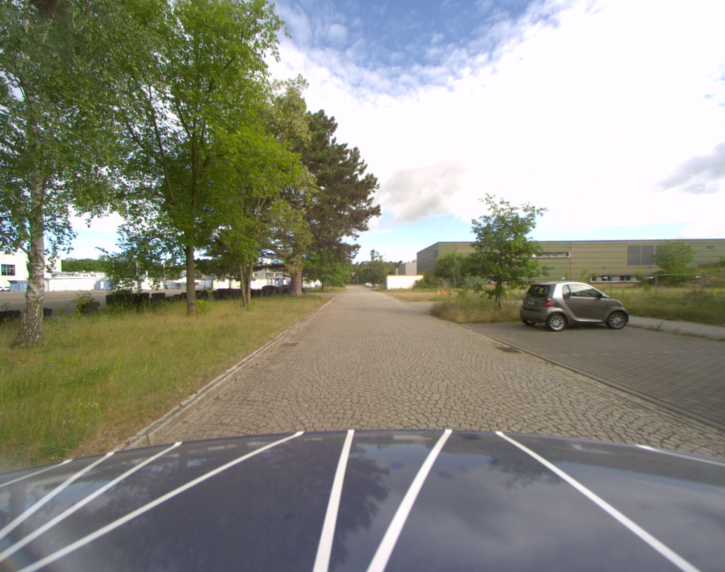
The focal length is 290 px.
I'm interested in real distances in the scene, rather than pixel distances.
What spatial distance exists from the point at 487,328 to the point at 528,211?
5.28m

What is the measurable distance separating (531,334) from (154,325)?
473 inches

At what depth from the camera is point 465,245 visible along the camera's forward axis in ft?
212

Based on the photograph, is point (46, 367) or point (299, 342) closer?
point (46, 367)

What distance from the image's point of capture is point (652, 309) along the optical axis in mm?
11704

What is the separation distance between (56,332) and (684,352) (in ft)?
45.2

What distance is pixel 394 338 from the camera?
8.74 metres

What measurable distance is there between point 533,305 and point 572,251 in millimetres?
68960

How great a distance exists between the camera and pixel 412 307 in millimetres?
19344

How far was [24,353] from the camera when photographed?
5.33 metres

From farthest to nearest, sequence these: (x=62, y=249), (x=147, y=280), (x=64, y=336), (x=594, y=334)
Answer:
(x=147, y=280) > (x=594, y=334) > (x=62, y=249) > (x=64, y=336)

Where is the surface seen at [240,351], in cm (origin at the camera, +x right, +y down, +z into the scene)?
(-273, 146, 630)

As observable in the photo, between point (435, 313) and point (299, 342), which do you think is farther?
point (435, 313)

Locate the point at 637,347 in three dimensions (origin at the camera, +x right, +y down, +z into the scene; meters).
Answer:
(6.87, 1.55, 7.48)

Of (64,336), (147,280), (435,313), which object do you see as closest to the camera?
(64,336)

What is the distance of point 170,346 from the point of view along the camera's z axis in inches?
246

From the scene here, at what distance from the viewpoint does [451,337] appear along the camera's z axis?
29.9ft

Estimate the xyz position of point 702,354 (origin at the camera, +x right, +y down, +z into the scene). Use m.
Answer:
(7.56, 1.52, 6.71)

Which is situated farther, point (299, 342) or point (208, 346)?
point (299, 342)

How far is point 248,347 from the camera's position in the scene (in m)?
6.77

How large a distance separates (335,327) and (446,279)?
41.0 metres

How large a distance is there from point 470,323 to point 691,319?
7.05 metres

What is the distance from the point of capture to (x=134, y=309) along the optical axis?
11.5 m
